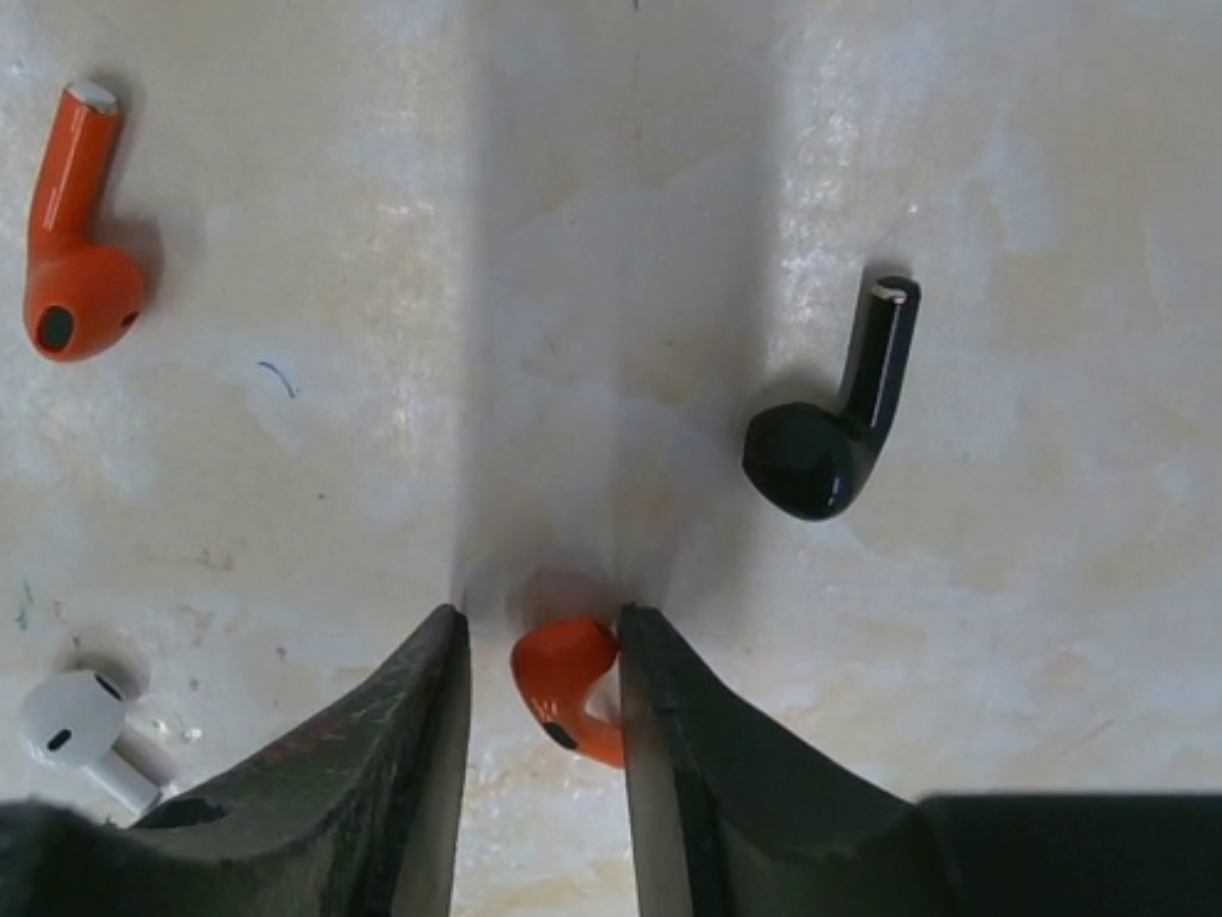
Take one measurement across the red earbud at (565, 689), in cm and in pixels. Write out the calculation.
Actual size ≈ 2.0 cm
Endpoints: (561, 620), (570, 748)
Size in pixels = √((570 - 561)² + (748 - 620)²) = 128 px
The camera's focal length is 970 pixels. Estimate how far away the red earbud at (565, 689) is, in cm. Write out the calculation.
Depth = focal length × actual size / size in pixels = 970 × 2.0 / 128 = 15.2 cm
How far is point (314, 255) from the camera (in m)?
0.123
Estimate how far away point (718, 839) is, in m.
0.068
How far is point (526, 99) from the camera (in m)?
0.112
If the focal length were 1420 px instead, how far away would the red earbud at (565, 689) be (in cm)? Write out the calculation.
Depth = focal length × actual size / size in pixels = 1420 × 2.0 / 128 = 22.2 cm
